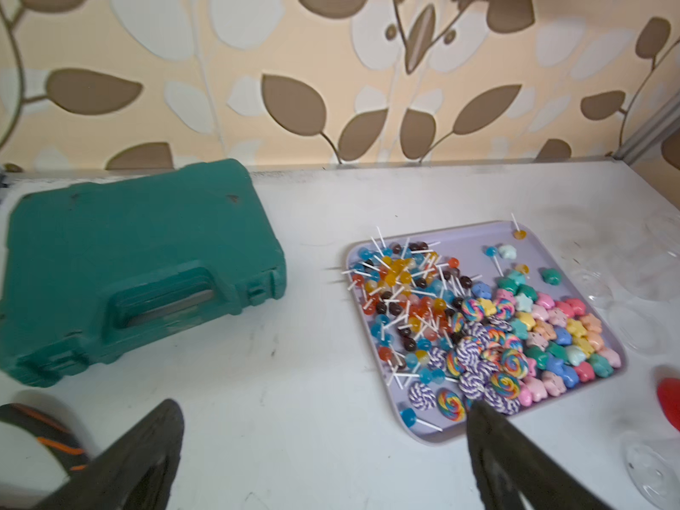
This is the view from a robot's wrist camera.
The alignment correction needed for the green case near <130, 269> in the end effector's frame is 18.6cm left and 4.6cm down.
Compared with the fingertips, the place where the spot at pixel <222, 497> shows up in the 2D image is lower.
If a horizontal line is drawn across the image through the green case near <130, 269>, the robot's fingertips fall below it.
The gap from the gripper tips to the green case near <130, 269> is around 25.8cm.
